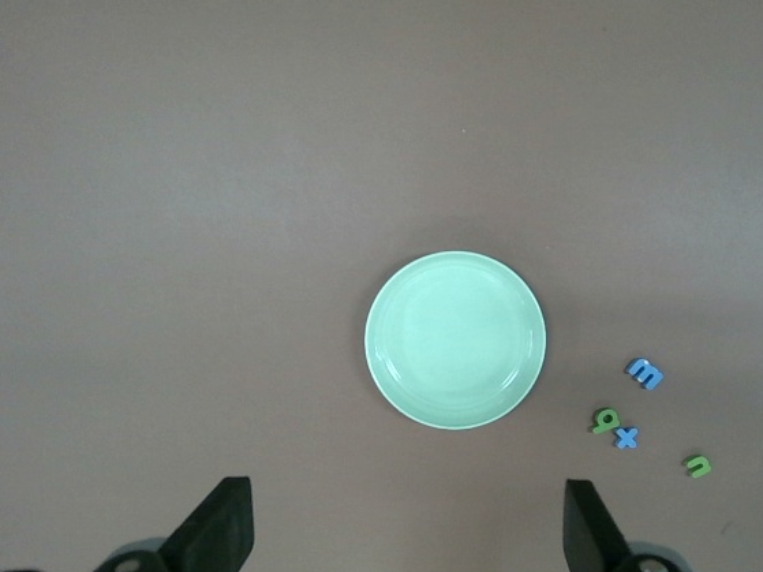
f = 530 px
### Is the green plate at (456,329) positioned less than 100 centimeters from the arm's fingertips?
Yes

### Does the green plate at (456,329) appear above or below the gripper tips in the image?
Above

